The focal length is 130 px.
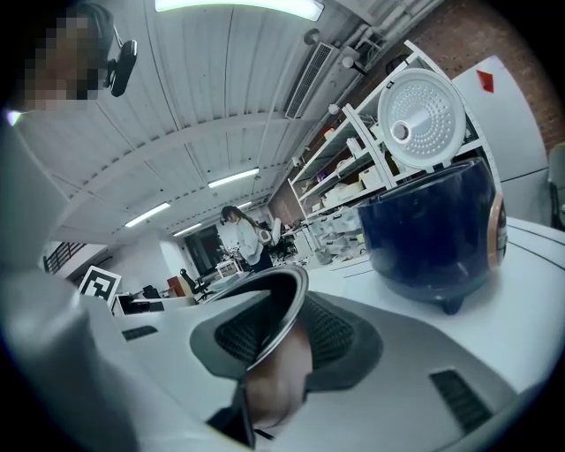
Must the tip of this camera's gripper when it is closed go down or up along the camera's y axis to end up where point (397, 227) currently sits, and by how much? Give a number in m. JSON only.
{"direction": "up", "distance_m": 0.053}

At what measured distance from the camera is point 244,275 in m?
1.53

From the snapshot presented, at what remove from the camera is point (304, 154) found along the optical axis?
2.97 meters

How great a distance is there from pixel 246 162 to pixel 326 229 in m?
2.48

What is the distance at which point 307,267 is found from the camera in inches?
107.45

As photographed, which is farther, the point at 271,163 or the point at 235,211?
the point at 271,163

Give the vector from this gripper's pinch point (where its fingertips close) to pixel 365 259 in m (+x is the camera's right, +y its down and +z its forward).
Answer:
(0.307, 0.068, 0.347)

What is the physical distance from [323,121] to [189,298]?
2.87 meters

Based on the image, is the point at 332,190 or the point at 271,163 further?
the point at 271,163

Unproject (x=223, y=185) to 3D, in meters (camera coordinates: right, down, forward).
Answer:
(-1.806, -1.204, 3.571)

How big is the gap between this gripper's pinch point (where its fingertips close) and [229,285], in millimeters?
1520

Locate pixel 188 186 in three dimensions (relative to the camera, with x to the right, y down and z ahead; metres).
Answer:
(-2.348, -0.976, 2.714)

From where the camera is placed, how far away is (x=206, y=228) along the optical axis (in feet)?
16.14

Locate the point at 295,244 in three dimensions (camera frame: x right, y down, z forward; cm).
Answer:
(25.5, 45.5, 350.9)

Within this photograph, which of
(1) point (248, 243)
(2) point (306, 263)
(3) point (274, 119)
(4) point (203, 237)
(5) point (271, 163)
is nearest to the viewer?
(1) point (248, 243)

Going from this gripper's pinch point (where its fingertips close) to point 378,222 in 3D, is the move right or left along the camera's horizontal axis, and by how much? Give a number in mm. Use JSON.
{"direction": "right", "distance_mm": 156}

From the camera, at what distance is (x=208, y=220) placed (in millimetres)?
4889

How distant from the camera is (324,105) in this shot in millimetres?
1644

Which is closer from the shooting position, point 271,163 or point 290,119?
point 290,119

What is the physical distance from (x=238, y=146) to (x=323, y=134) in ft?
5.55

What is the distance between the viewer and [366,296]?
0.28 m

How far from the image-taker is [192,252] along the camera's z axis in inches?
182.79

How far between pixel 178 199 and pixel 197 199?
572mm

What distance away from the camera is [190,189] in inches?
112.39

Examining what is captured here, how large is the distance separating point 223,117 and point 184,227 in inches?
174.26

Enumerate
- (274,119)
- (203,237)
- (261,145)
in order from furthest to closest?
1. (203,237)
2. (261,145)
3. (274,119)

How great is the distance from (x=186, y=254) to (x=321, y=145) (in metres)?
6.23
